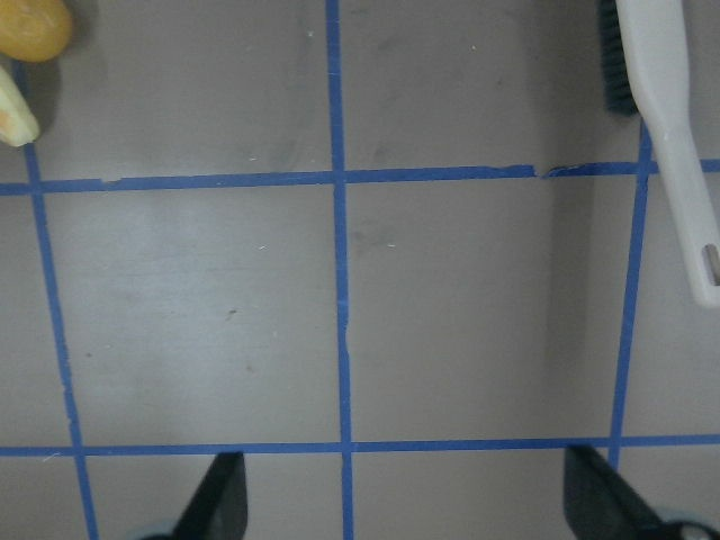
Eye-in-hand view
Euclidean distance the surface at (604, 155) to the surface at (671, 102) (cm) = 6.8
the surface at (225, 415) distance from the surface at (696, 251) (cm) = 38.8
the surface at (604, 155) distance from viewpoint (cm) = 40.3
